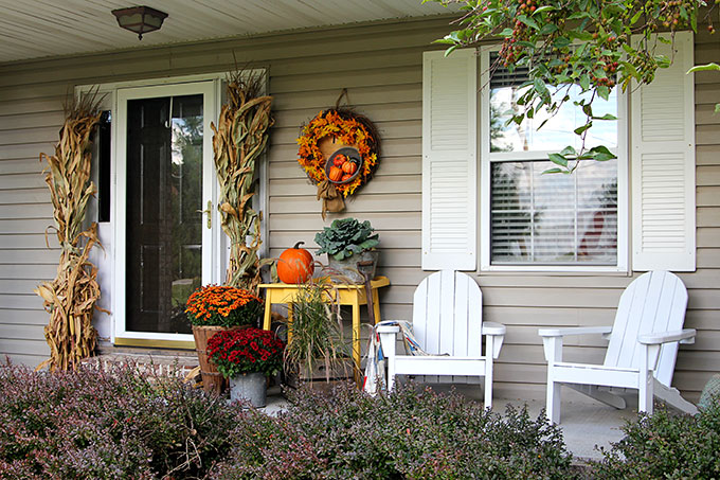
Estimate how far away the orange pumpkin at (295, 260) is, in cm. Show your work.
Edges: (299, 241), (298, 284)
Actual size ≈ 27.7 cm
Apparent size = √((299 - 298)² + (284 - 241)²) = 43 px
Focal length ≈ 700 px
Distance = focal length × actual size / apparent size = 700 × 27.7 / 43 = 450.9 cm
